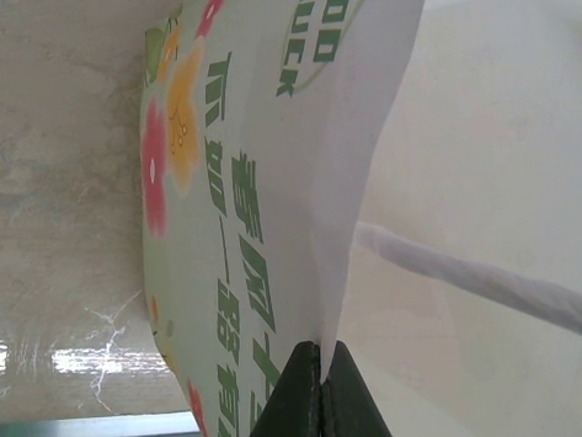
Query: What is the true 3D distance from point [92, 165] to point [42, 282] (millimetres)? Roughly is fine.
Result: The real-world distance between point [92, 165] and point [42, 282] is approximately 82 mm.
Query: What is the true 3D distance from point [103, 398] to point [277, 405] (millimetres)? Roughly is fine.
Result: The real-world distance between point [103, 398] and point [277, 405] is approximately 322 mm.
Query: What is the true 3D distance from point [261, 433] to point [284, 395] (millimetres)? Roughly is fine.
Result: The real-world distance between point [261, 433] and point [284, 395] is approximately 9 mm.
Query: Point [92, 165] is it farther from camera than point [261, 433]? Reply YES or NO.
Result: YES.
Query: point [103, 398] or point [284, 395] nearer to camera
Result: Comparing point [103, 398] with point [284, 395], the nearer to the camera is point [284, 395].
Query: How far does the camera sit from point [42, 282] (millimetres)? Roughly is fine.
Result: The distance from the camera to point [42, 282] comes out to 319 mm.
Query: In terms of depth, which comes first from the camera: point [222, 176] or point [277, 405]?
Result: Checking point [222, 176] against point [277, 405], the one with less depth is point [277, 405].
